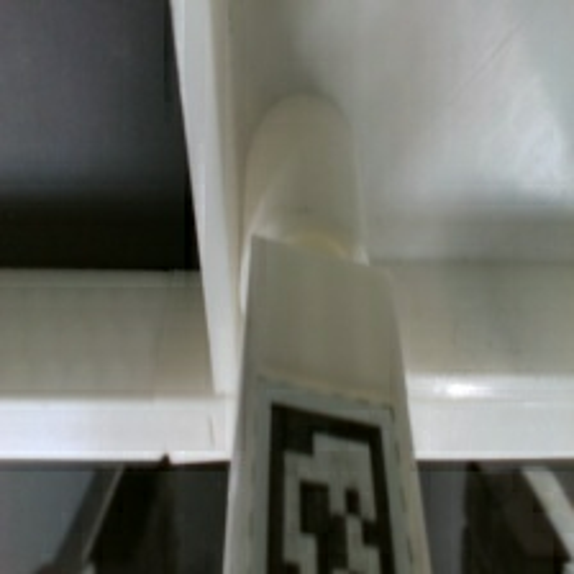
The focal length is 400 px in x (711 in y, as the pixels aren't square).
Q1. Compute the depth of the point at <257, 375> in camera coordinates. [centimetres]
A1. 6.5

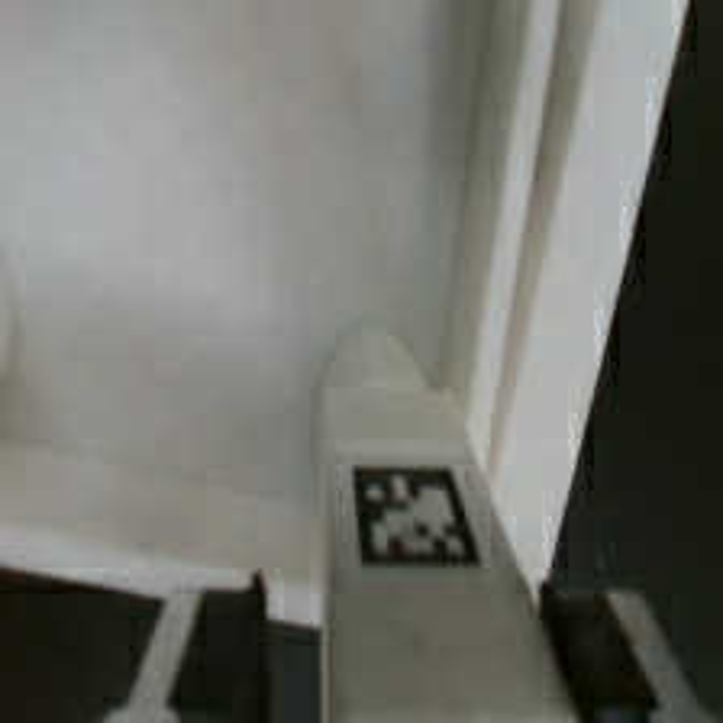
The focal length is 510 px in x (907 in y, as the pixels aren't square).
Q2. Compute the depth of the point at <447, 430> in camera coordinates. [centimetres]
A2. 9.4

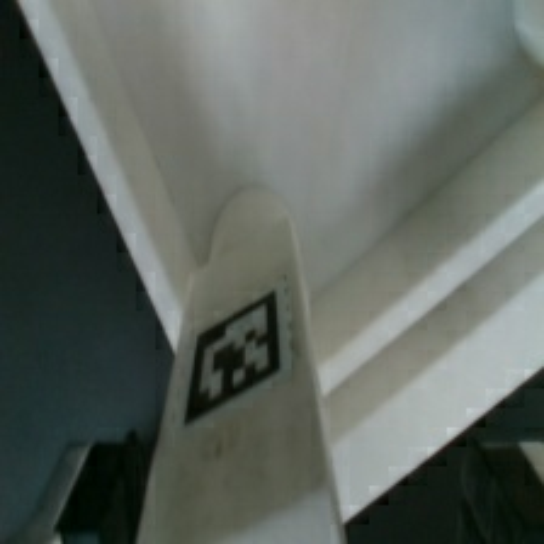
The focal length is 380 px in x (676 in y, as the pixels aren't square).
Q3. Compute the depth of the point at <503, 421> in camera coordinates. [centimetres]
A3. 17.0

